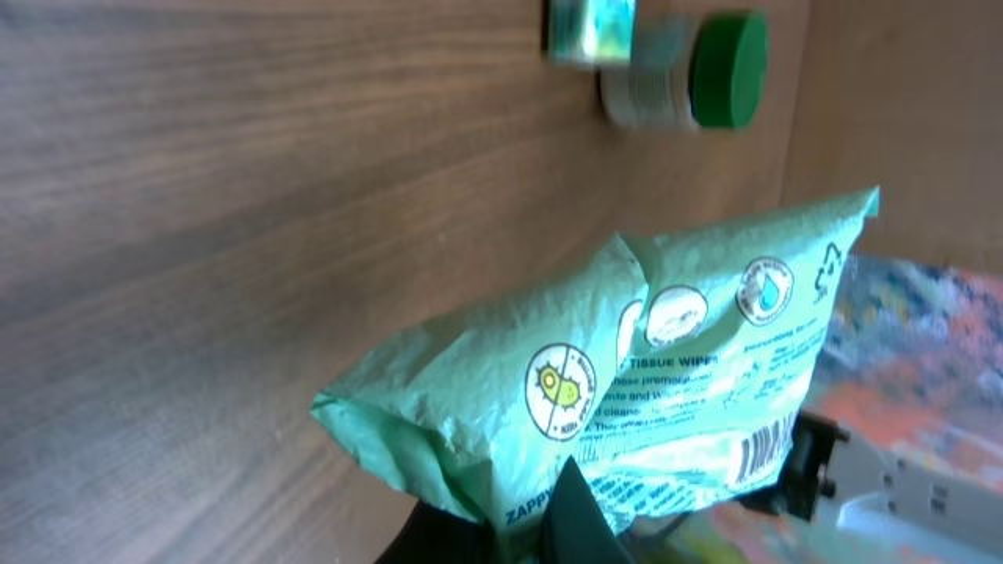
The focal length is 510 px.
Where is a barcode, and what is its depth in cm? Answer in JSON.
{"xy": [764, 445], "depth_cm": 11.5}
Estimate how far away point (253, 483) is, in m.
0.20
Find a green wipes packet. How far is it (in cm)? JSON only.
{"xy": [632, 368], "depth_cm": 9.0}
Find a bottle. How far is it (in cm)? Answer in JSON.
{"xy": [687, 88], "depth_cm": 29.1}
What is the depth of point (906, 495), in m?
0.36
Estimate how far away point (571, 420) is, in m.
0.07
